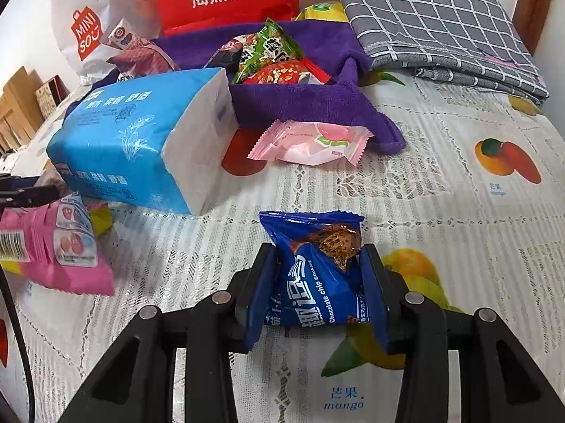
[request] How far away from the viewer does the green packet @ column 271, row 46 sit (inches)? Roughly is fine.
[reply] 9 in
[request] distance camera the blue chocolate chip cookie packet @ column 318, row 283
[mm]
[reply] 99 mm
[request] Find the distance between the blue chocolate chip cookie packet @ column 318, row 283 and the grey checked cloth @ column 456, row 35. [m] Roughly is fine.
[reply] 0.39 m
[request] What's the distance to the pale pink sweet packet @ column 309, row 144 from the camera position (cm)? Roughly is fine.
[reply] 14 cm
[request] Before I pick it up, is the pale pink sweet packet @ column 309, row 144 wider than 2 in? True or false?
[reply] false
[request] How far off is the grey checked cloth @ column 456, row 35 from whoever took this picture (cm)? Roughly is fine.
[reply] 29 cm
